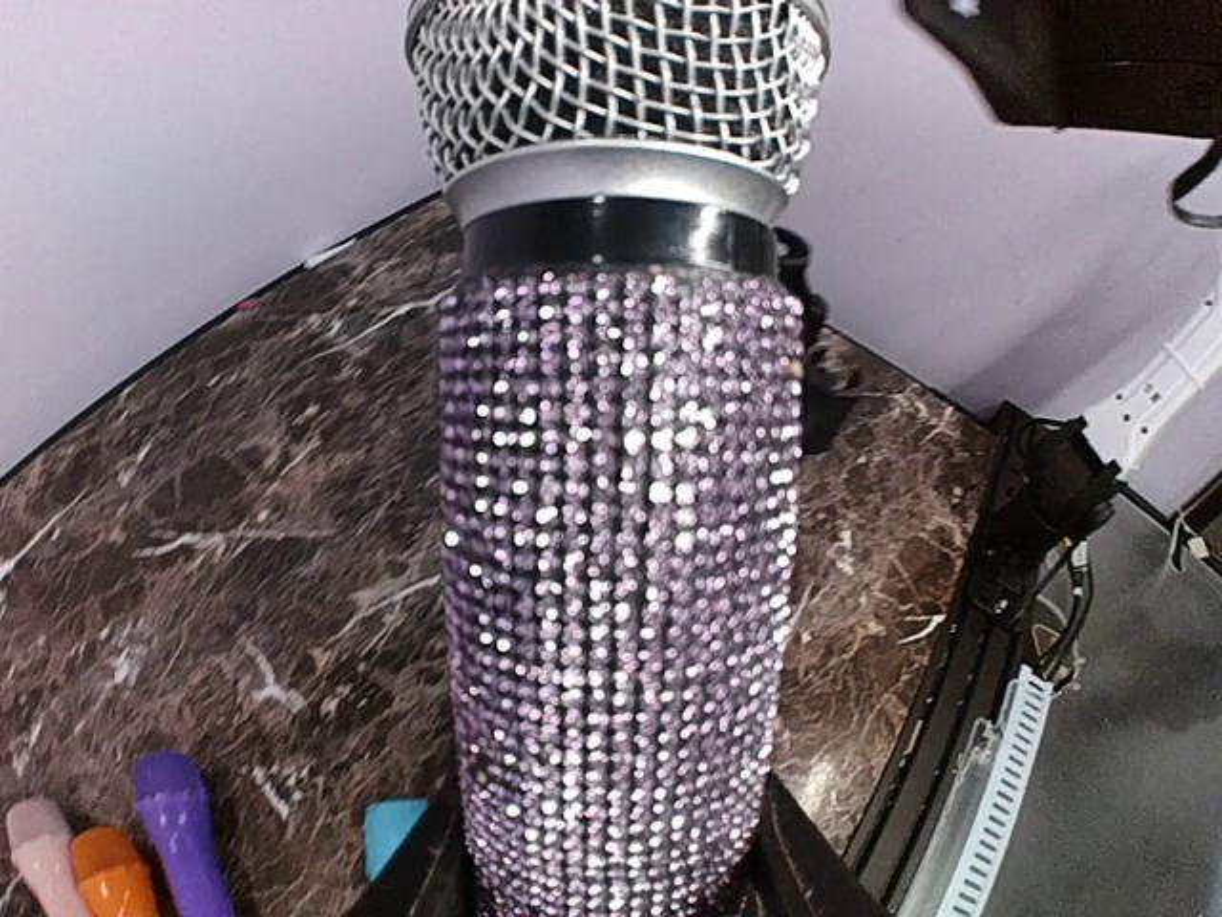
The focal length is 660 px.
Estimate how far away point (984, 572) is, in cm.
50.7
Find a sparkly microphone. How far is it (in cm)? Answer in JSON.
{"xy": [617, 142], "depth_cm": 5.6}
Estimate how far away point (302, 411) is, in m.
0.520
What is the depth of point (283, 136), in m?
0.544
